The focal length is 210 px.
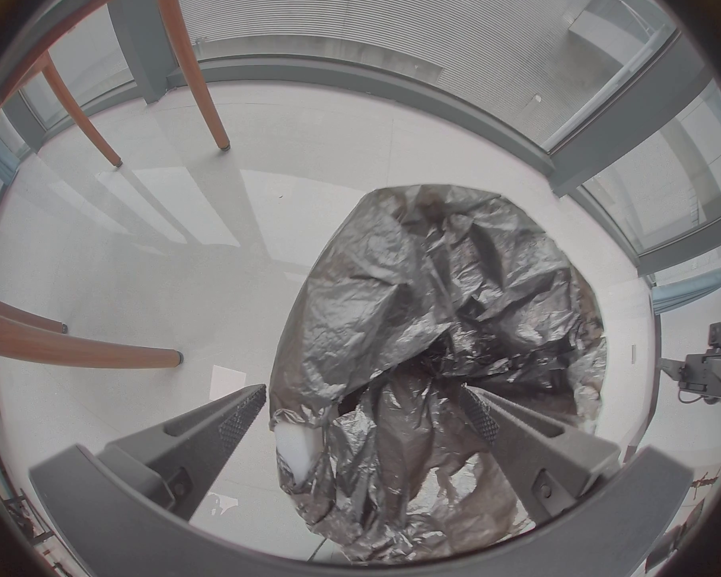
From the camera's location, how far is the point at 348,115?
0.397 m

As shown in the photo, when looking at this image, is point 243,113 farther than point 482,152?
No

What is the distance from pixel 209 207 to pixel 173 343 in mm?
232

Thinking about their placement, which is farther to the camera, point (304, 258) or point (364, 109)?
point (364, 109)

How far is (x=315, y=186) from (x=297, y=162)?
7.1cm

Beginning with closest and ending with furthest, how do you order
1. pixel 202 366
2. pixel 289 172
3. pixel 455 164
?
pixel 202 366, pixel 289 172, pixel 455 164

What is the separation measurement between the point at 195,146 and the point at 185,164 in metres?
0.053

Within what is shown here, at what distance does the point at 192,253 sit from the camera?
0.275 metres

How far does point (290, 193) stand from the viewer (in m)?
0.325

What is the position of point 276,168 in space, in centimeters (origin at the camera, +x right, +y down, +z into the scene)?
(-15.3, -22.1, 33.0)

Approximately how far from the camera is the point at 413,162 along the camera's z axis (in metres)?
0.397

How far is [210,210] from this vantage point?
0.292m

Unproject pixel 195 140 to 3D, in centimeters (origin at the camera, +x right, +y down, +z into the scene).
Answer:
(-35.9, -32.3, 30.7)

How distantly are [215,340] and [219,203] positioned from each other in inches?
9.03

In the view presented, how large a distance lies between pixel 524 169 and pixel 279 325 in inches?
32.80

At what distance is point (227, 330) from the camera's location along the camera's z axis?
268 mm

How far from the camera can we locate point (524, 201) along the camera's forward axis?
466 millimetres

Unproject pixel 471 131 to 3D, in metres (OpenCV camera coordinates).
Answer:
(0.341, -0.477, 0.490)

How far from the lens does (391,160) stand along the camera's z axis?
38.6 centimetres

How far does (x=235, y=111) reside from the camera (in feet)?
1.125

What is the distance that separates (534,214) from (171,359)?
860mm

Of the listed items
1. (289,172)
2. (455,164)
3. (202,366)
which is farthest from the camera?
(455,164)

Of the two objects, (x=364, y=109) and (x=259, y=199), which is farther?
(x=364, y=109)
